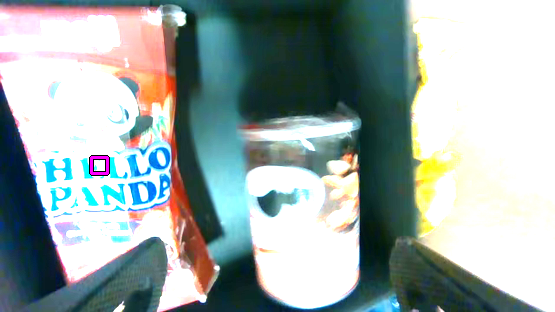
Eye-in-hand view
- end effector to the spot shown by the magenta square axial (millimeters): 33
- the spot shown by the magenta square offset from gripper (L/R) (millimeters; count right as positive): -74
